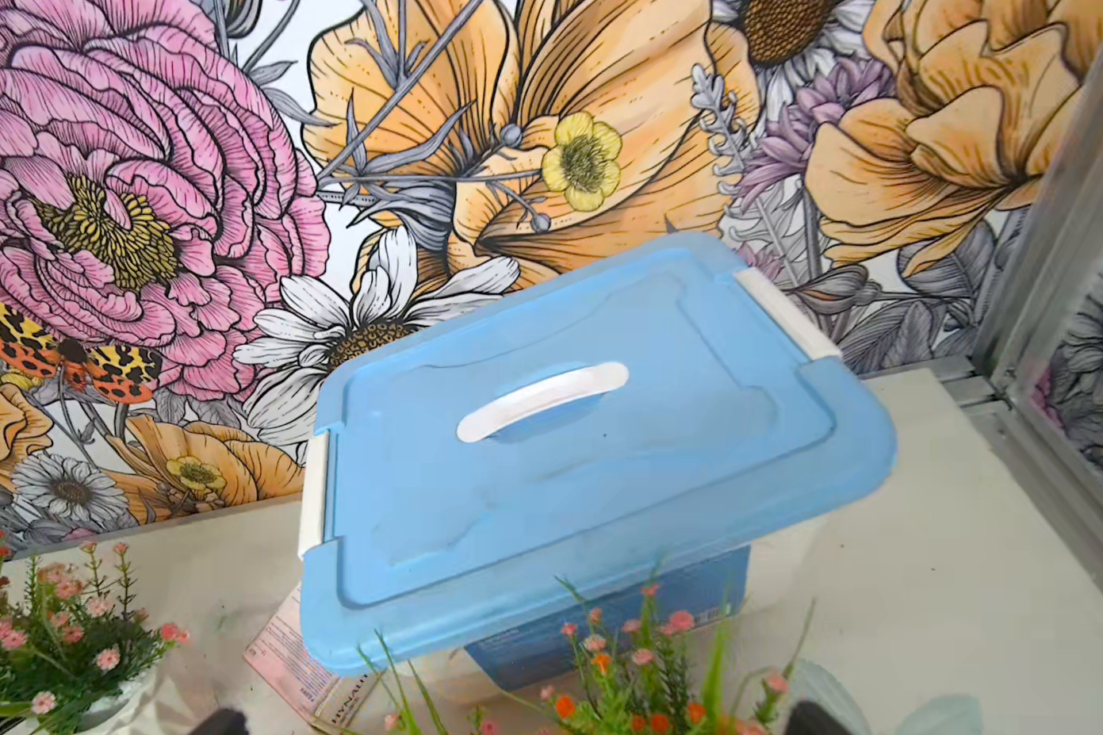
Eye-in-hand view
The object referred to as the blue lid is roughly 12.7 inches long.
A straight line from the potted gypsophila @ [55, 650] to the blue lid @ [699, 435] would be 15.7 inches long.
The potted gypsophila @ [55, 650] is at a depth of 12.8 inches.
The scene depth at the blue lid is 11.2 inches.
